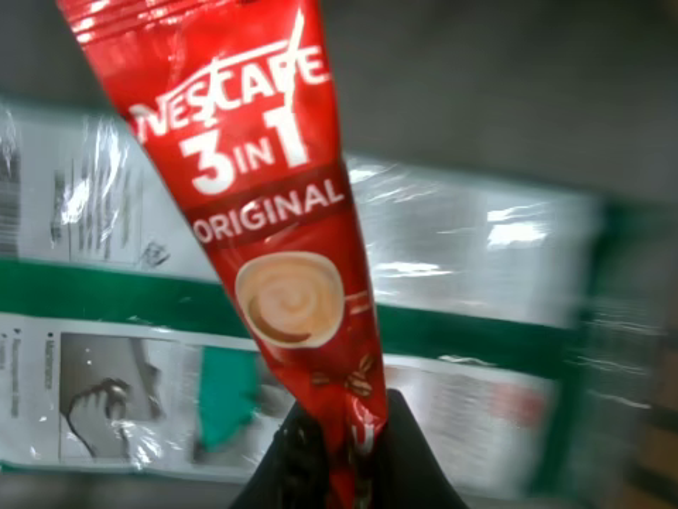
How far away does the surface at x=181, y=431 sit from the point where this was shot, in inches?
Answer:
Roughly 6.6 in.
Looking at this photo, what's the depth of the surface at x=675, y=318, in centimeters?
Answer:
Roughly 17.5 cm.
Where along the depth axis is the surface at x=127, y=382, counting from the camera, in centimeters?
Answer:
Roughly 16.3 cm.
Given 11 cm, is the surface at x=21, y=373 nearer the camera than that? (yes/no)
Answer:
No.
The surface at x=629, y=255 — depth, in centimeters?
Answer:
Roughly 16.8 cm.
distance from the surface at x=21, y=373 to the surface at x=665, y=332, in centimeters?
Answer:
Roughly 24.0 cm.
